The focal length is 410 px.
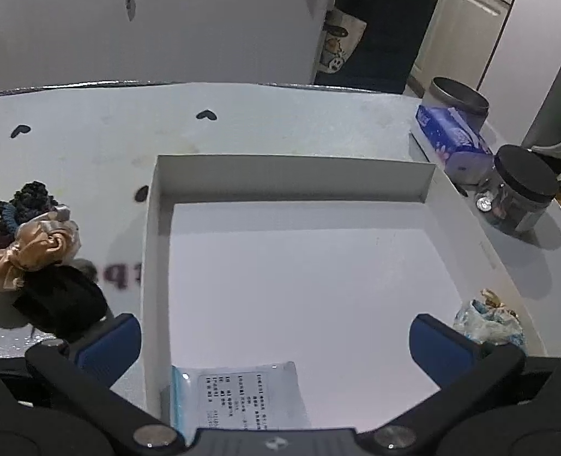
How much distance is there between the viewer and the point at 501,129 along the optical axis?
175.6cm

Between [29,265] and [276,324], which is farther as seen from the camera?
[276,324]

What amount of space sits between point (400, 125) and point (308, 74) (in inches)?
30.48

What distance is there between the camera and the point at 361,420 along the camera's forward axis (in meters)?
0.281

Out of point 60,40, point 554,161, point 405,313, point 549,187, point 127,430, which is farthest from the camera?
point 554,161

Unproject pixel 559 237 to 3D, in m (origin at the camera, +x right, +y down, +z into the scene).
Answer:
(0.404, 0.014, 0.489)

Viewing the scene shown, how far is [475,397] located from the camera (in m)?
0.070

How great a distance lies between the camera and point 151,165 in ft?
1.457

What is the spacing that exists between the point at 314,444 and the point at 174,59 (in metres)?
1.252

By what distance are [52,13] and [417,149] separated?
1061mm

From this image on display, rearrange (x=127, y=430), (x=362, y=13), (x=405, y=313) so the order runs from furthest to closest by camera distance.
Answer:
(x=362, y=13)
(x=405, y=313)
(x=127, y=430)

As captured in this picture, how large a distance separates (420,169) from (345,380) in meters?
0.267

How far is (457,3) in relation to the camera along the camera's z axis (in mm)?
1922

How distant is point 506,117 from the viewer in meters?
1.712

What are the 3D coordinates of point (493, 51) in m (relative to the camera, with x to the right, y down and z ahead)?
(1.087, -0.894, 1.719)

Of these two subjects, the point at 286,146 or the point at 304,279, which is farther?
the point at 286,146

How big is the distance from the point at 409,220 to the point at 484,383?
0.390 meters

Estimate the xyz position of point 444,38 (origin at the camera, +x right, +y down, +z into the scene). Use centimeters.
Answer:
(98.8, -113.1, 210.6)

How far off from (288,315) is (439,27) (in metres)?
2.417

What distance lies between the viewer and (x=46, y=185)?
39.4 centimetres

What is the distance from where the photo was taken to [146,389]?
0.236 meters

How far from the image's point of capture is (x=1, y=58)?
0.960 m

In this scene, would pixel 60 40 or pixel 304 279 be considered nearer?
pixel 304 279
